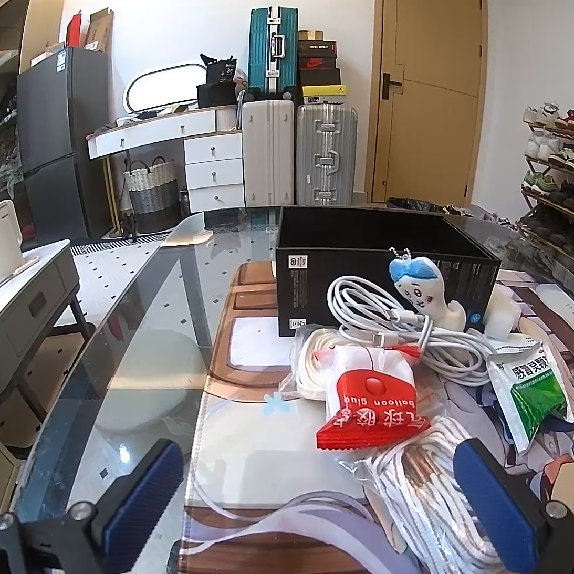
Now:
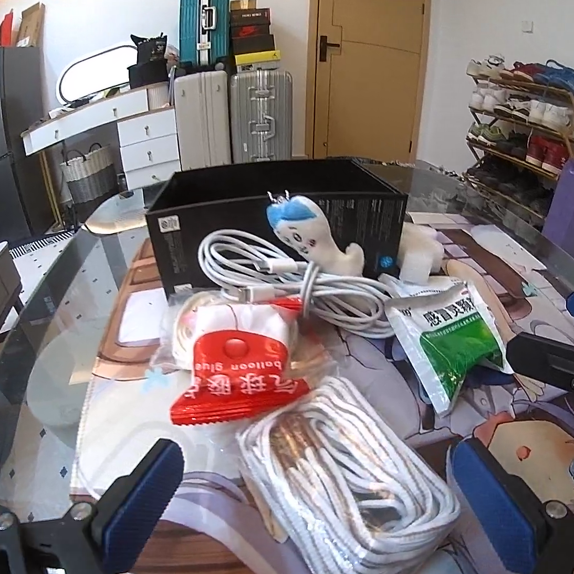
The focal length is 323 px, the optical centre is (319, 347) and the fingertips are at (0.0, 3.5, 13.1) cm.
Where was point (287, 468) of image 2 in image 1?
[416, 490]
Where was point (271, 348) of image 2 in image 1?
[404, 389]
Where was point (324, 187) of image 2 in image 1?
[432, 247]
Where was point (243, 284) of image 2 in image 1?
[371, 329]
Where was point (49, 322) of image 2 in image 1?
[135, 330]
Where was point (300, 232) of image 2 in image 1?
[421, 289]
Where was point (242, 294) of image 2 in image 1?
[373, 338]
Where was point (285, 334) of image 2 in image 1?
[411, 378]
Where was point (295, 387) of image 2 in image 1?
[423, 423]
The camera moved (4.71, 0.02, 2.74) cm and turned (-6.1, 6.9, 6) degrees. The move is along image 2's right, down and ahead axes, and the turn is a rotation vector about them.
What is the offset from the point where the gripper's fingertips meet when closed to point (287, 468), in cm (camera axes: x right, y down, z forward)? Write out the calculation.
Match in image 1: (416, 490)
Lens distortion: too large to triangulate
Depth by eye ≈ 12.0 cm
Right of the camera ≈ -1.3 cm
Down from the camera ≈ 4.8 cm
Offset = (right, down, depth) - fingertips = (-1.3, 4.8, 12.0) - (0.0, 3.5, 13.1) = (-1.3, 1.3, -1.1) cm
Would the fingertips close on that exact spot? yes
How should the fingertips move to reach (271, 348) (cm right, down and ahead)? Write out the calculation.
Match in image 1: (404, 389)
Lens distortion: small
With the camera's turn undone = (404, 389) rotated by (6.1, -6.9, -6) degrees = (365, 347)
Shift in x = 365 - 271 = 94 px
Pixels from centre = 365 - 319 = 46 px
Depth = (focal length × move right - pixels from centre × move ahead) / shift = (323 × 4.71 - 46 × 2.74) / 94 = (1521.33 - 126.04) / 94 = 1395.29 / 94 = 14.8 cm
Right of the camera = (x - centre x) × depth / focal length = (271 - 319) × 14.8 / 323 = -2.2 cm
Down from the camera = (y - centre y) × depth / focal length = (348 - 347) × 14.8 / 323 = 0.0 cm
Offset = (right, down, depth) - fingertips = (-2.2, 0.0, 14.8) - (0.0, 3.5, 13.1) = (-2.2, -3.5, 1.7) cm
Would the fingertips close on that exact spot? no
